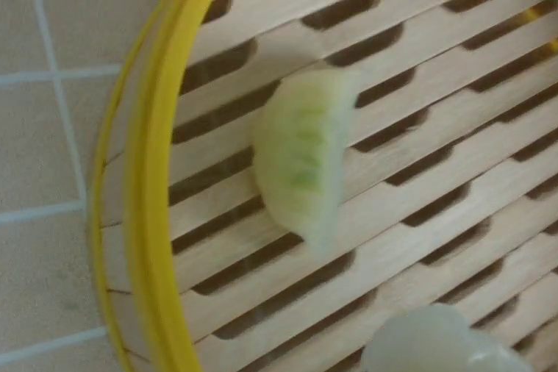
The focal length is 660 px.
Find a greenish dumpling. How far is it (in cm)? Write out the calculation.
Position in the image: (303, 154)
Edges: (287, 230), (311, 70)
Size in pixels = √((311 − 287)² + (230 − 70)²) = 162 px
Actual size ≈ 5.4 cm
Distance = focal length × actual size / size in pixels = 660 × 5.4 / 162 = 22.0 cm
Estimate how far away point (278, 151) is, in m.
0.218
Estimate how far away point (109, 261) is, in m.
0.203
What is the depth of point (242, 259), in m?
0.222
